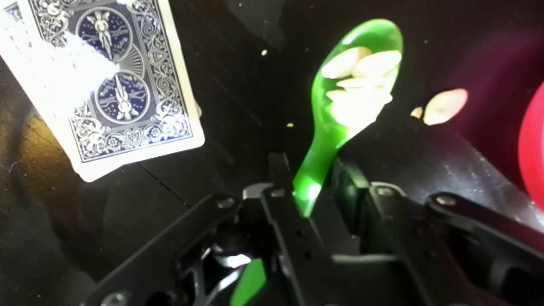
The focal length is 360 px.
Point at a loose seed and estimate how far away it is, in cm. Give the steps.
Position in the image: (445, 106)
Edge pixels: (425, 122), (464, 89)
Size in the image = √((464 - 425)² + (122 - 89)²) = 51 px
Real size ≈ 2.3 cm
Depth = focal length · real size / size in the image = 360 · 2.3 / 51 = 16.2 cm
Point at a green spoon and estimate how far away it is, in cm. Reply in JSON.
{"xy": [324, 147], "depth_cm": 15.7}
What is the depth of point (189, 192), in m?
0.177
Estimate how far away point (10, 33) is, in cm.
16.1
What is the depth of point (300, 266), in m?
0.084
